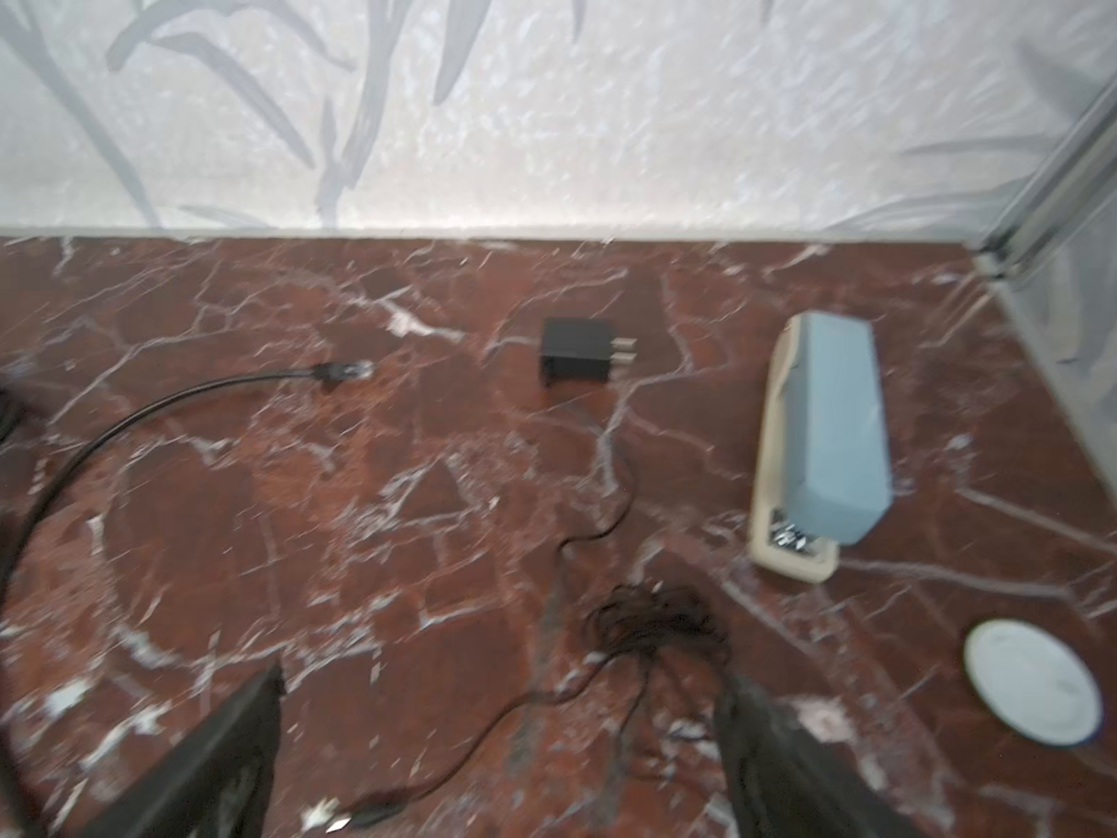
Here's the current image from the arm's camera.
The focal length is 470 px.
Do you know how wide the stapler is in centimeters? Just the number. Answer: 6.9
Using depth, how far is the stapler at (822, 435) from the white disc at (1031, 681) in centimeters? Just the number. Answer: 13.7
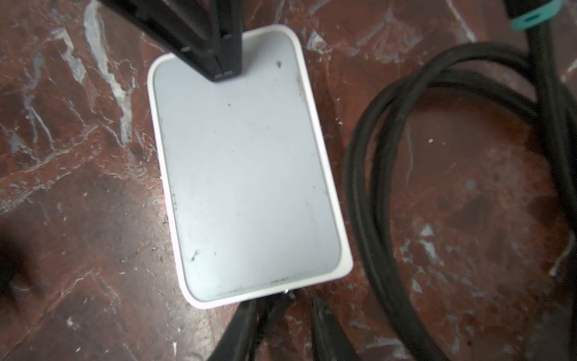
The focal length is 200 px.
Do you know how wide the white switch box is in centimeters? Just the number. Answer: 7.0
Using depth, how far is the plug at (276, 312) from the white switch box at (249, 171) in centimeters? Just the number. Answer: 6.3
